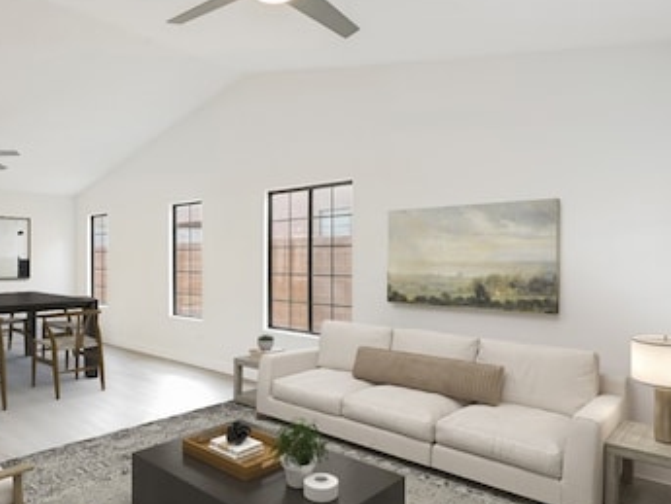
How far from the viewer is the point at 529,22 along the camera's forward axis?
3.30 meters

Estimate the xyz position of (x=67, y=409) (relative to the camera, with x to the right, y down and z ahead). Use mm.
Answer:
(-2435, 1423, 4417)

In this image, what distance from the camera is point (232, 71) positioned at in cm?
542

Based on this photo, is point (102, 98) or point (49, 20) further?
point (102, 98)

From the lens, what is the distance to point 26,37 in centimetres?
406

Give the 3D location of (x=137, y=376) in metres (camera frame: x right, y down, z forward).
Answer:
(-2.30, 1.44, 5.71)

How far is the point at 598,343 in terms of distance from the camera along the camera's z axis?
3.65 metres

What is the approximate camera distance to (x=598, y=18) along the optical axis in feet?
10.3

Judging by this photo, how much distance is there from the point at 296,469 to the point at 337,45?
10.6 ft

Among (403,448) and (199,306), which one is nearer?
(403,448)

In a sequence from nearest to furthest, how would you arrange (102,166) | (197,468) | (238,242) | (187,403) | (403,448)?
(197,468)
(403,448)
(187,403)
(238,242)
(102,166)

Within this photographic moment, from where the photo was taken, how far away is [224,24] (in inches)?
153

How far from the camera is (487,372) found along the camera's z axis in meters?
3.60

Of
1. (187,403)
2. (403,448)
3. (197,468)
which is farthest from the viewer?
(187,403)

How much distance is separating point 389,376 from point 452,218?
136 centimetres

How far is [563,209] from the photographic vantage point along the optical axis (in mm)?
3784

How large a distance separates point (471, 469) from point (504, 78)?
2817 millimetres

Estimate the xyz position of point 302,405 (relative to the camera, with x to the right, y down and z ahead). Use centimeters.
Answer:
(-28, 121, 400)

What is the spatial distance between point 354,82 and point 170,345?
4137 mm

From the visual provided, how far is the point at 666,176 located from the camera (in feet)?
11.2

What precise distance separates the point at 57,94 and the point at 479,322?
4.67m

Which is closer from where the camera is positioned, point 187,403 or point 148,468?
point 148,468

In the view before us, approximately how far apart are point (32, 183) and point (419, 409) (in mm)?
7075
